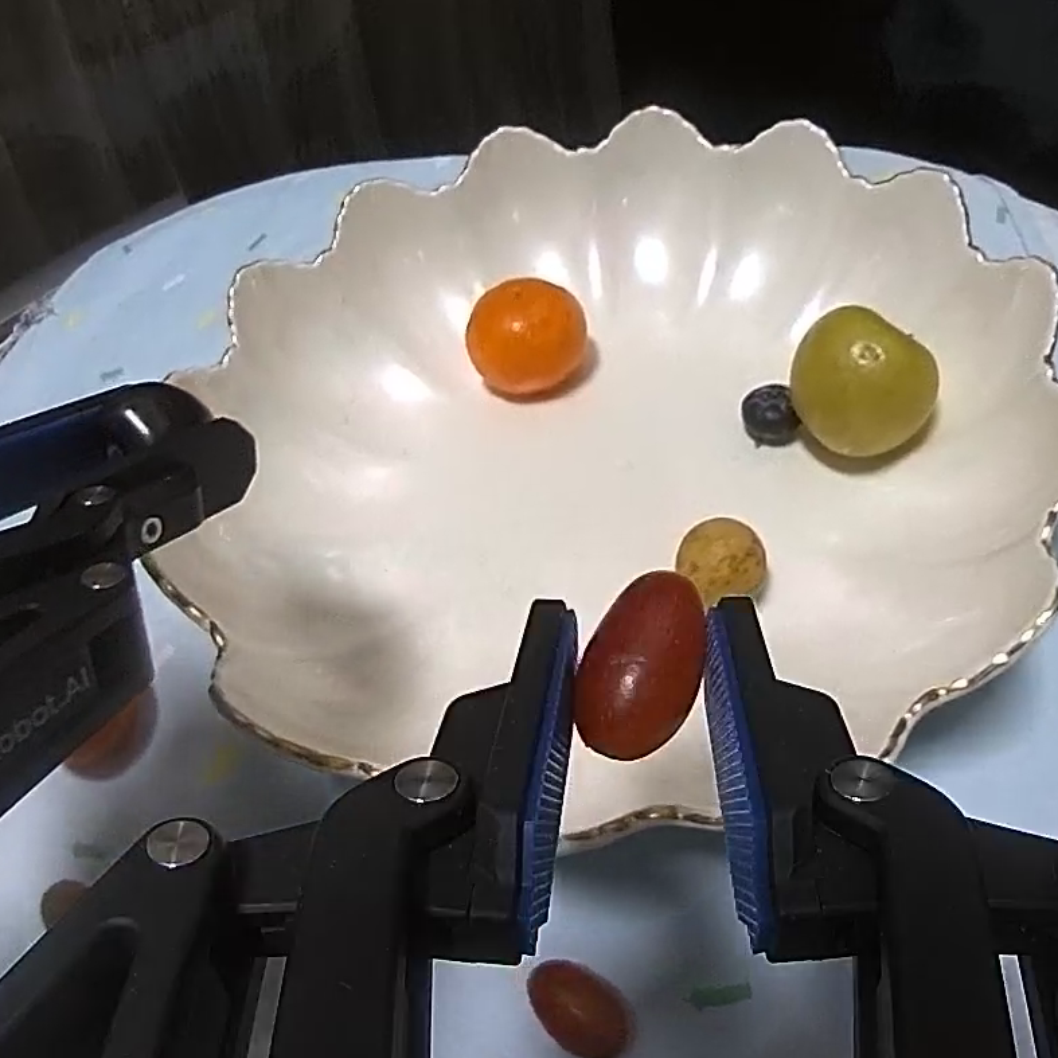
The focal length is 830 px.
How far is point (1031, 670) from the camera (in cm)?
21.4
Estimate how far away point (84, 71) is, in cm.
47.1
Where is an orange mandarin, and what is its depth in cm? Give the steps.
Position in the image: (524, 338)
Opposite edges: (465, 339), (589, 339)
Size in the image = 589 - 465 = 124 px
Real size: about 4.5 cm
Distance = focal length * real size / size in the image = 830 * 4.5 / 124 = 30.1 cm
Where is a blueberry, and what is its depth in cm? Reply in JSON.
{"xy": [768, 414], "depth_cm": 27.6}
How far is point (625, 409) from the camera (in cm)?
30.1
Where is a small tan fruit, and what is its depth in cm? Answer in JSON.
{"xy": [725, 555], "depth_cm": 22.5}
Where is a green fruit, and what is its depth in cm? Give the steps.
Position in the image: (862, 381)
Opposite edges: (798, 346), (926, 432)
Size in the image = sqrt((926 - 798)^2 + (432 - 346)^2) = 154 px
Real size: about 4.9 cm
Distance = focal length * real size / size in the image = 830 * 4.9 / 154 = 26.4 cm
